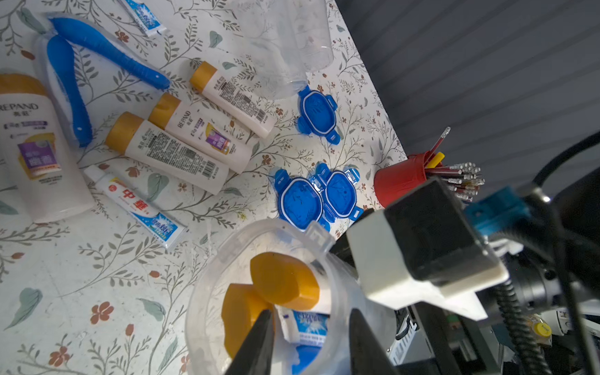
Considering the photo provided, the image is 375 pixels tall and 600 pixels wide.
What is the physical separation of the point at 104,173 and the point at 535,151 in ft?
2.461

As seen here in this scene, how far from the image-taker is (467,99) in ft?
1.742

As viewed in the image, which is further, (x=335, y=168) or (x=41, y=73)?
(x=335, y=168)

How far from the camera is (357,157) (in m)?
0.498

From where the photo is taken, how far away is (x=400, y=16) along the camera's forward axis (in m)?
0.551

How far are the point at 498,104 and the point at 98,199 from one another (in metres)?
0.712

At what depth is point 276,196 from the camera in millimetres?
356

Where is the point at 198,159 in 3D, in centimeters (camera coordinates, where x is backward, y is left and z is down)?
(-27.3, 11.7, -3.0)

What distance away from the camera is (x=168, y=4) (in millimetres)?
319

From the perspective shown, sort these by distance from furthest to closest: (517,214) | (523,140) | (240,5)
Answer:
(523,140) → (240,5) → (517,214)

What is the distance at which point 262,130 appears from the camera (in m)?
0.340

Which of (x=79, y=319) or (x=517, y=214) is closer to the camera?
(x=517, y=214)

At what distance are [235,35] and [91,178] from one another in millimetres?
282

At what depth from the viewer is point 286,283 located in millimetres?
113

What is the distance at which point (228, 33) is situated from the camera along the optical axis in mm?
367

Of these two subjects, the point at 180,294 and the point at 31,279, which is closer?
the point at 31,279

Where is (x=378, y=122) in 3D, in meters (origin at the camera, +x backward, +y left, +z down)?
(-0.579, -0.198, -0.153)

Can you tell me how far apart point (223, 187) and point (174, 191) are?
0.058 m

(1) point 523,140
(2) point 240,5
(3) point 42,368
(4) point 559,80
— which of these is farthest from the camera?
(1) point 523,140

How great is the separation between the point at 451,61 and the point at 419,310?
587 mm

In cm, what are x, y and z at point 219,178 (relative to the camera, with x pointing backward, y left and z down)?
(-28.3, 9.6, -1.0)

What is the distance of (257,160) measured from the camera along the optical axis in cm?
35.0

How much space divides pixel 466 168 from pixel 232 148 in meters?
0.374
